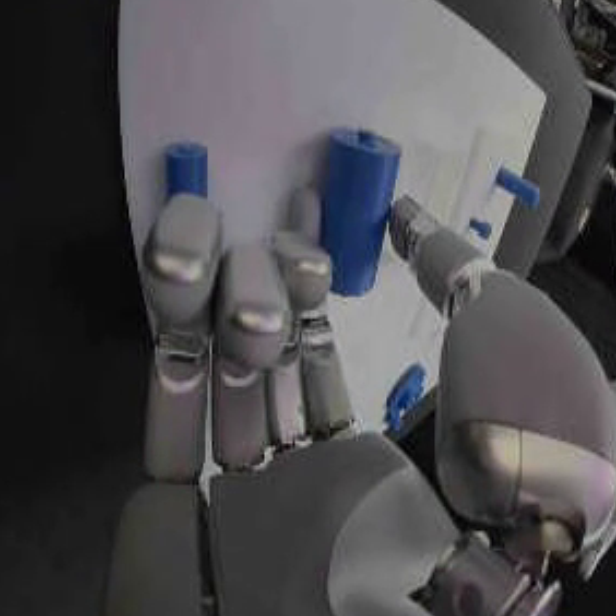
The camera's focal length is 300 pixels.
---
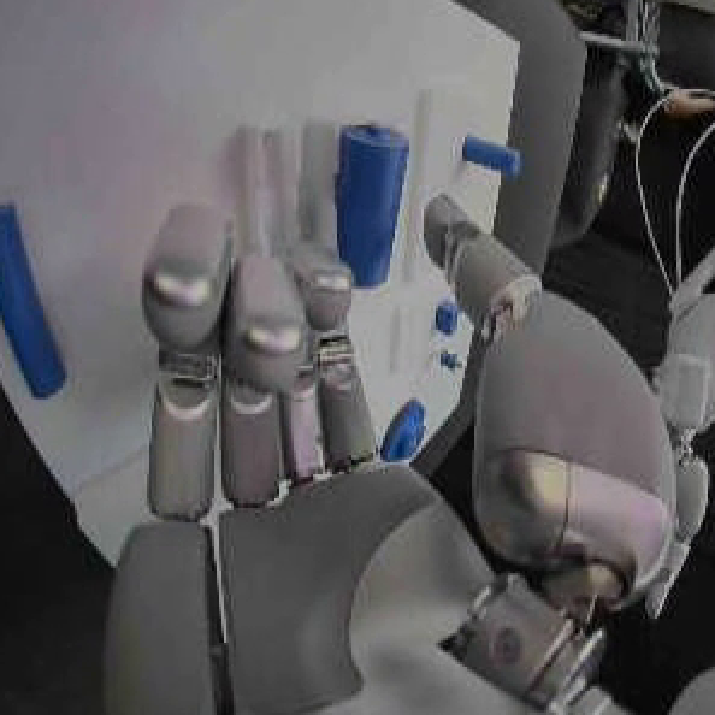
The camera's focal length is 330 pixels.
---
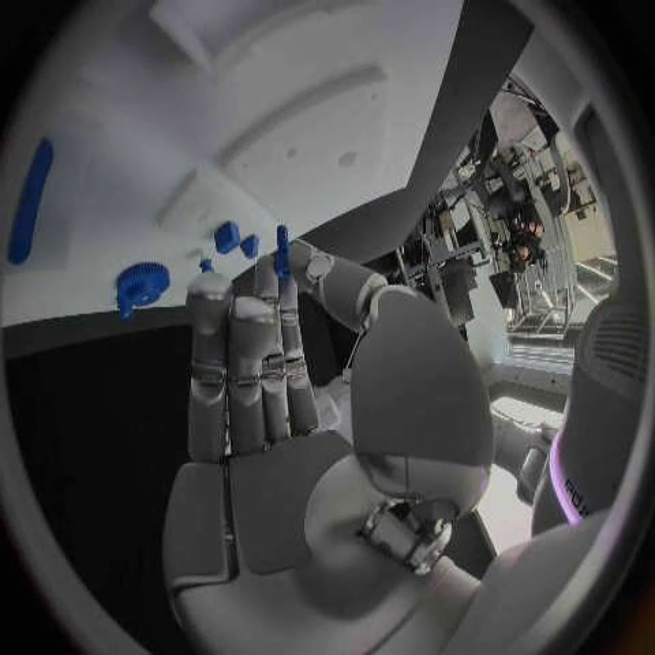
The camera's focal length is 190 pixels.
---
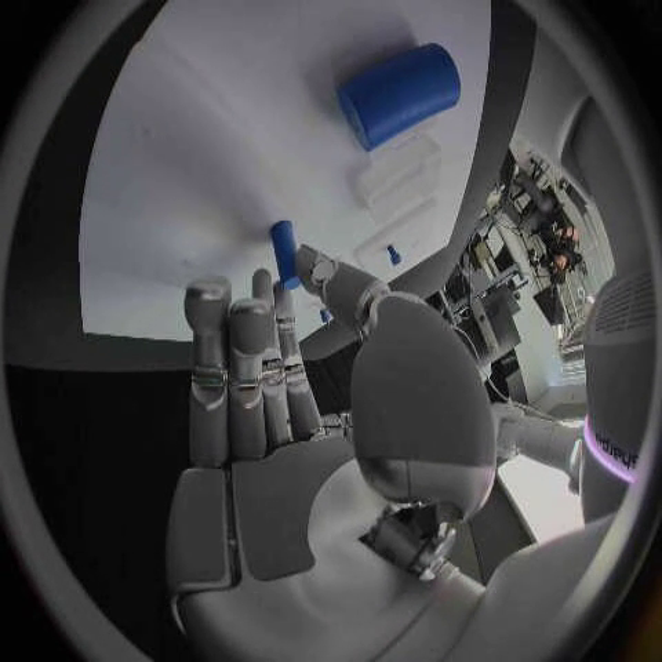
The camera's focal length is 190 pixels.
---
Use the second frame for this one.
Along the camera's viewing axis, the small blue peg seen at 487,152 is 18.8 centimetres out.
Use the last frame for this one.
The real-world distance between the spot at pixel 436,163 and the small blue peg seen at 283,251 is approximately 15.5 centimetres.
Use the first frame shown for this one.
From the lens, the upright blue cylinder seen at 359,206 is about 11.7 centimetres away.
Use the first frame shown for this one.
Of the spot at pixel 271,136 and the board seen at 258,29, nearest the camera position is the board seen at 258,29.
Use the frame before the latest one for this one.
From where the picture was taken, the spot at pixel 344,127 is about 9.9 centimetres away.
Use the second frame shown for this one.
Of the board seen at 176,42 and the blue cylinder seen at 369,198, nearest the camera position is the board.
